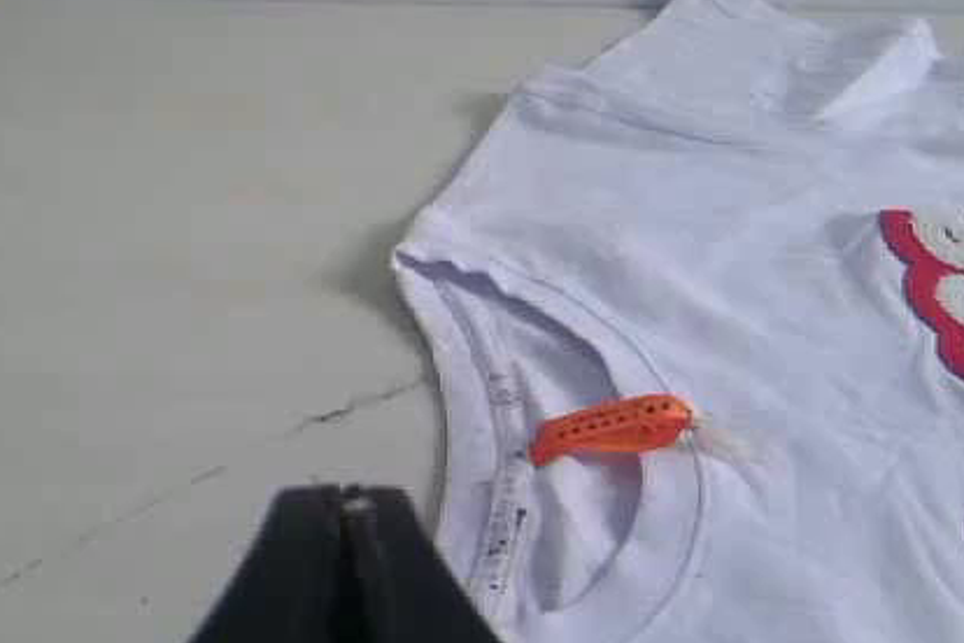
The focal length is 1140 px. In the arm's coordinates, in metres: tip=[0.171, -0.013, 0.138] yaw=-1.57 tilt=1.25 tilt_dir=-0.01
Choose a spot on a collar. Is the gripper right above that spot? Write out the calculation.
Collar: at (462, 455)
Going straight down, the gripper lands: below the picture
Error right in the picture ≈ 0.042 m
Error up in the picture ≈ 0.173 m
Picture right, in the arm's axes = (cos(yaw), sin(yaw)) = (cos(-1.57), sin(-1.57)) = (0.001, -1.000)
Picture up, in the arm's axes = (-sin(yaw), cos(yaw)) = (1.000, 0.001)
Move = error right * picture right + error up * picture up = 0.042 * (0.001, -1.000) + 0.173 * (1.000, 0.001) = (0.173, -0.042) m
New position = tip + move = (0.171, -0.013) + (0.173, -0.042) = (0.344, -0.055) m
Length of the move = sqrt(0.173^2 + (-0.042)^2) = 0.178 m
Lined up (within 0.02 m)? 0.178 >= 0.02, so no
